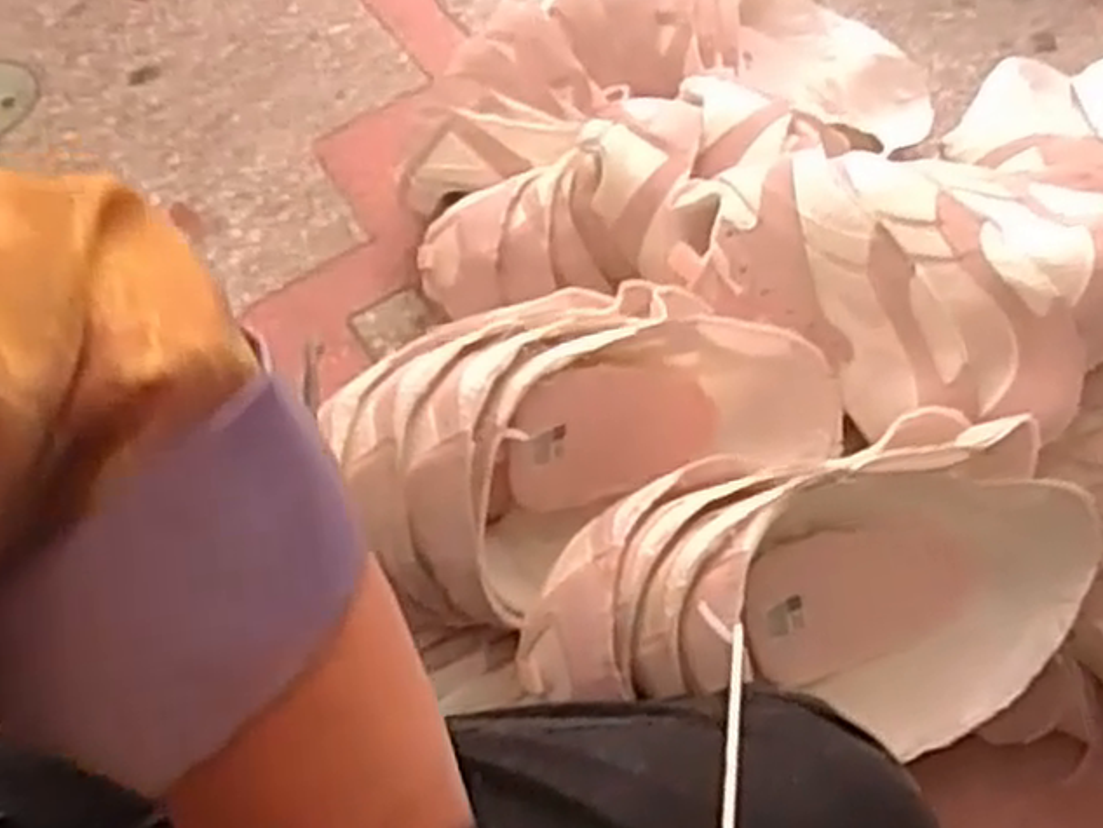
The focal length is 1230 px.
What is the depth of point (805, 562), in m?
0.566
